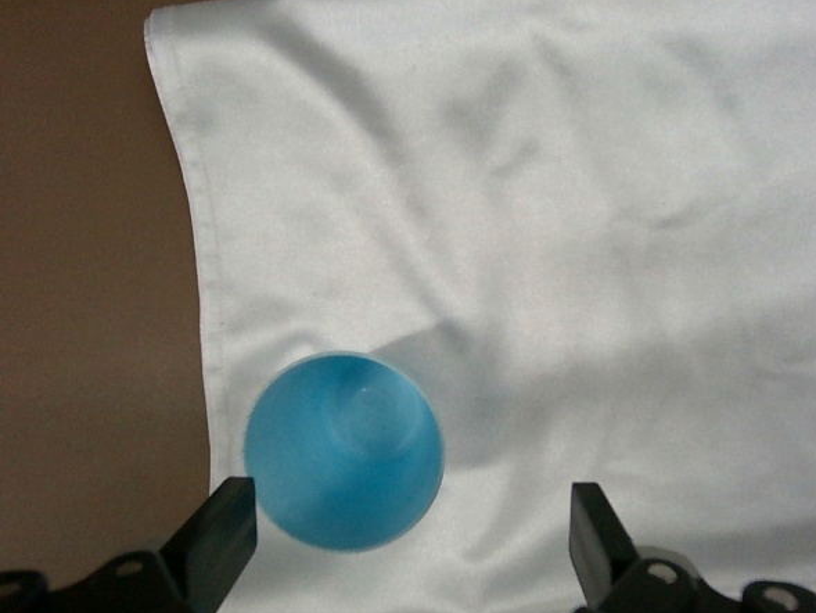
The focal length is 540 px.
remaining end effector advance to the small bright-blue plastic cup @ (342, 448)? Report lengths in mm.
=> About 112 mm, forward only.
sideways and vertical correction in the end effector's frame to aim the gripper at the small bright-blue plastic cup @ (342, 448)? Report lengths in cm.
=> The gripper should go 4.4 cm to the left and 2.3 cm down.
